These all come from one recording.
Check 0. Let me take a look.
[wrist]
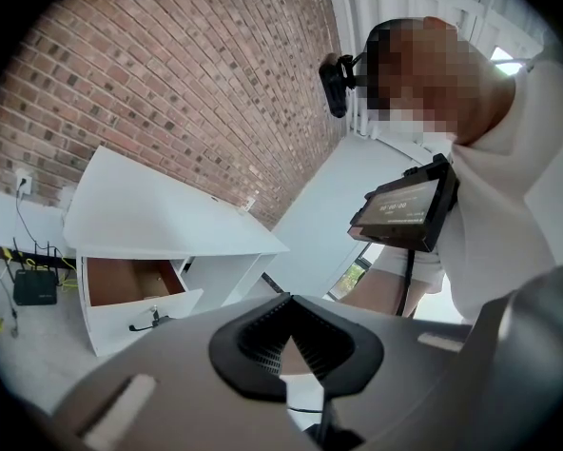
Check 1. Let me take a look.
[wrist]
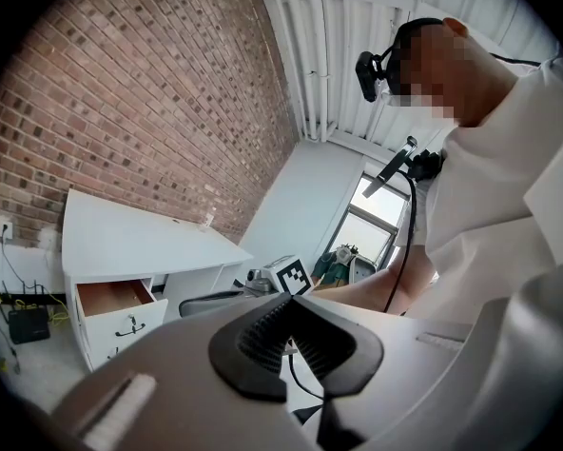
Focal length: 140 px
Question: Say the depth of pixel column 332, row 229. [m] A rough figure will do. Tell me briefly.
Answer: 2.0m, roughly.

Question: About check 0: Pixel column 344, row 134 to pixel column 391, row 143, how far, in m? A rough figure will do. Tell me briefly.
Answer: That's roughly 0.8m.

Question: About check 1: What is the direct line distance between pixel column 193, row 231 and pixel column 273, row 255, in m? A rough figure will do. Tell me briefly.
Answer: ~1.3m

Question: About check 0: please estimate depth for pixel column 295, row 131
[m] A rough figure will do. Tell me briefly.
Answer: 1.1m from the camera.

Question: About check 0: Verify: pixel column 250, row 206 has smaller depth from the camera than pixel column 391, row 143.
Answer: Yes

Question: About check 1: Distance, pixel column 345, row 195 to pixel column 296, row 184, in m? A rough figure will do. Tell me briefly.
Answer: approx 0.8m

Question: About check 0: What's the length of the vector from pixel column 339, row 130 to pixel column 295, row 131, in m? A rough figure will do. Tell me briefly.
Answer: Roughly 0.8m in a straight line.

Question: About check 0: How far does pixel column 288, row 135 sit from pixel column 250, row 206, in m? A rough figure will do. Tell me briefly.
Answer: About 0.7m, straight-line.

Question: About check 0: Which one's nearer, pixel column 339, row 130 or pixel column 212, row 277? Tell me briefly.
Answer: Looks like pixel column 212, row 277.

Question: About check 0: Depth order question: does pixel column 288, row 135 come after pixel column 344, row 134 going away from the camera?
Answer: No

